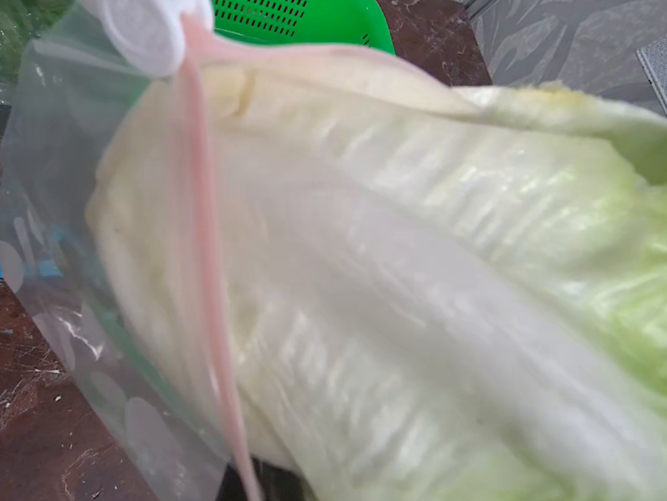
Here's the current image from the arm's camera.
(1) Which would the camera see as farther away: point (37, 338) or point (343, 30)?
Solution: Point (343, 30) is further.
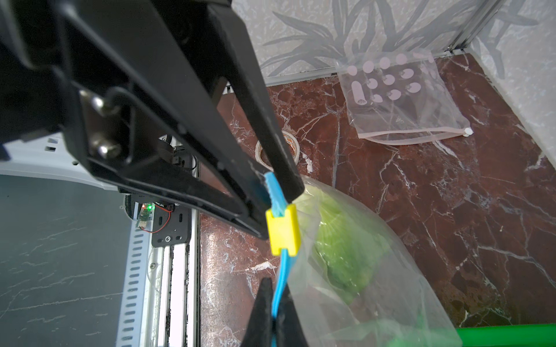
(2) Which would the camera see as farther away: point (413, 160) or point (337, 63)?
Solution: Point (337, 63) is further.
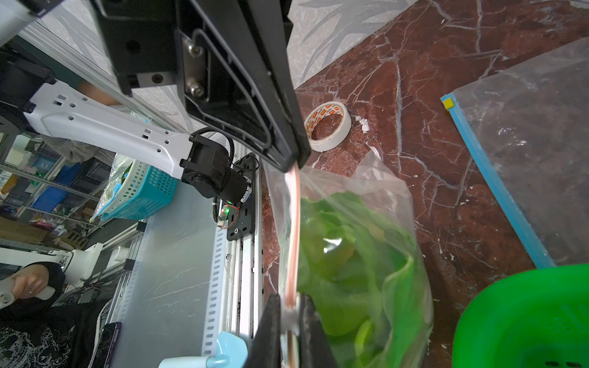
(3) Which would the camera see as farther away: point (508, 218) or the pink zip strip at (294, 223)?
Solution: Point (508, 218) is further.
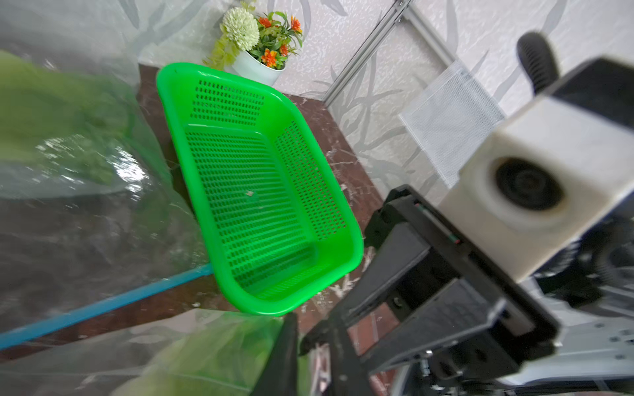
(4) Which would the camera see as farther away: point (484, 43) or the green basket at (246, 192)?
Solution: Point (484, 43) is further.
